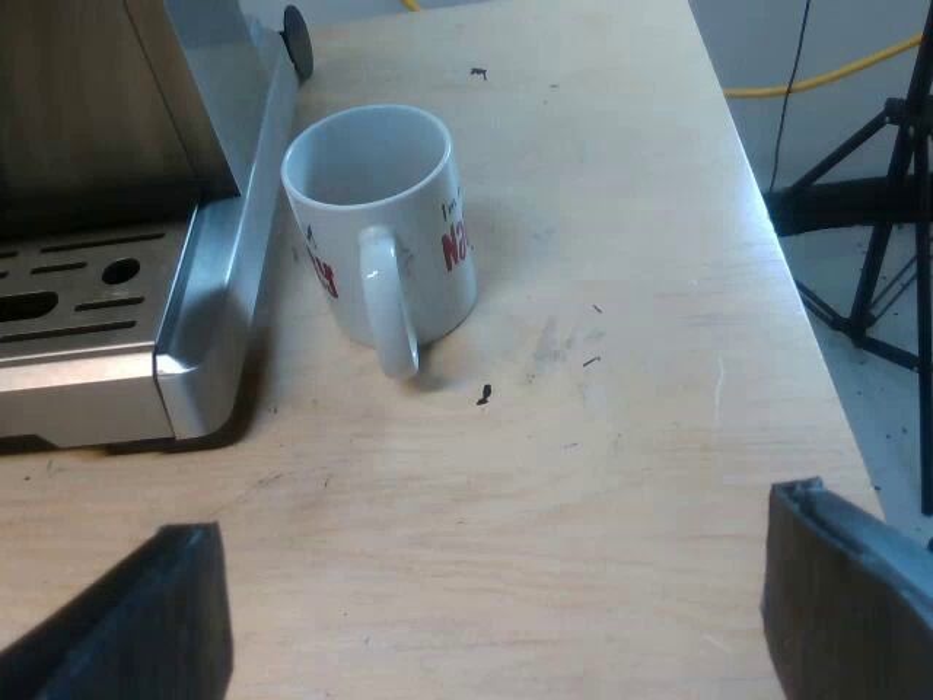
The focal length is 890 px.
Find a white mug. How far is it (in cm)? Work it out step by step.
Pixel: (371, 181)
Edges: (350, 110), (428, 342)
Apparent size = sqrt((428 - 350)**2 + (342 - 110)**2) = 245 px
True size ~ 12.3 cm
Distance = focal length * true size / apparent size = 890 * 12.3 / 245 = 44.7 cm
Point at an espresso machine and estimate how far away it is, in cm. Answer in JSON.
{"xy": [147, 110], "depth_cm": 44.5}
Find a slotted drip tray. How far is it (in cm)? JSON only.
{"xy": [89, 290], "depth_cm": 43.8}
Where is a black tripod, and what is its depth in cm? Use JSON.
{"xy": [889, 200], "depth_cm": 121.7}
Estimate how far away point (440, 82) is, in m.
0.64
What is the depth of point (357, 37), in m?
0.70
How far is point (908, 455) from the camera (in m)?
1.29
